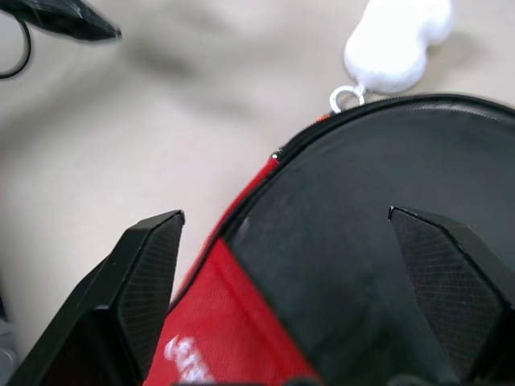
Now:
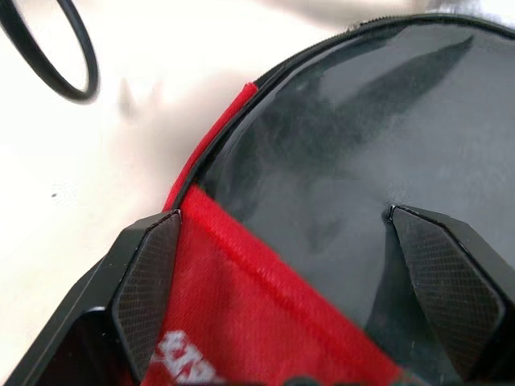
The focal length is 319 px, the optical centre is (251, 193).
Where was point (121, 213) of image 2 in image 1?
hidden
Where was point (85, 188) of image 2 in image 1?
hidden
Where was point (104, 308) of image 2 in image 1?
on the gripper
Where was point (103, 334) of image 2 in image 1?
on the gripper
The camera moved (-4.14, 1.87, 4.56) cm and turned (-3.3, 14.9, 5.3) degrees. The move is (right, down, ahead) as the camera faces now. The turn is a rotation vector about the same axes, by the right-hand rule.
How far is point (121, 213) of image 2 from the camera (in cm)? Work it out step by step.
Same point in image 1: hidden, so can't triangulate
Estimated depth ≈ 13.7 cm
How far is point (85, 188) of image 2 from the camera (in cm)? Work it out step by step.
Same point in image 1: hidden, so can't triangulate
Estimated depth ≈ 14.3 cm
